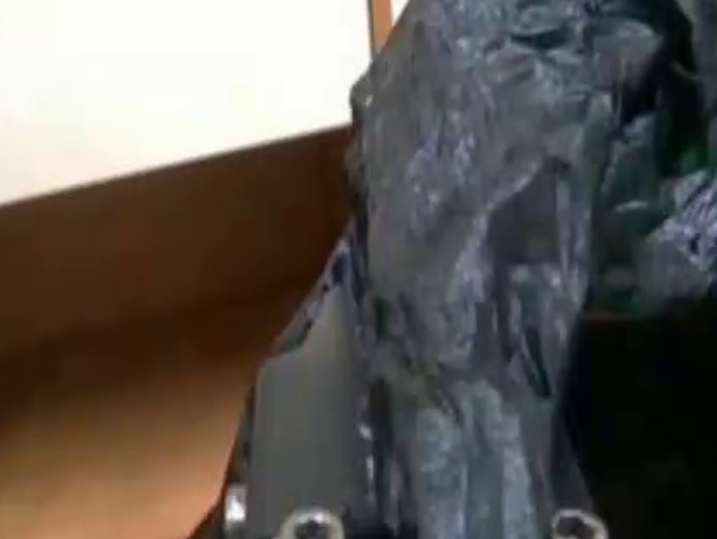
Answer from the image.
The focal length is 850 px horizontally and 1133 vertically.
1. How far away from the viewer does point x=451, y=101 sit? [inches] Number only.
5.0
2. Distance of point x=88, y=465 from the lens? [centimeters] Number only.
66.9
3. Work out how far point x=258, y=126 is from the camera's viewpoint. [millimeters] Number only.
512
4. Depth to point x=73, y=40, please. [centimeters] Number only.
47.5
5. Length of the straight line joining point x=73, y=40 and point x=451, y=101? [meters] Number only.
0.397
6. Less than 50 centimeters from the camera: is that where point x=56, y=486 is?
no
